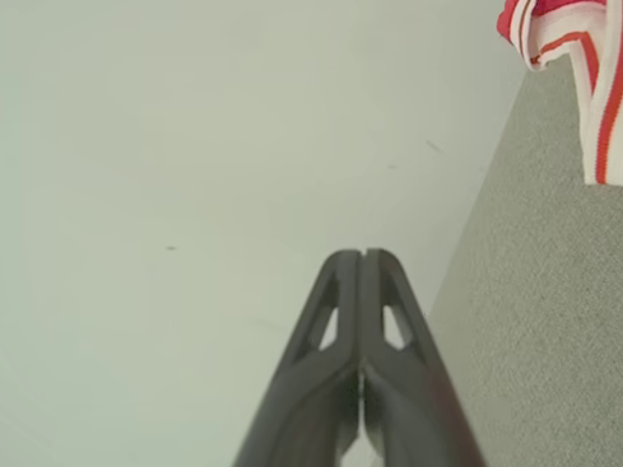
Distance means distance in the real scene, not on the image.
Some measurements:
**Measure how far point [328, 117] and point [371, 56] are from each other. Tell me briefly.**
~74 mm

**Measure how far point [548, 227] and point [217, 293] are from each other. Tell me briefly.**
~458 mm

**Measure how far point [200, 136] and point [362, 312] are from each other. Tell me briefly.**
~563 mm

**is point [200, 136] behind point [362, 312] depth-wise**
yep

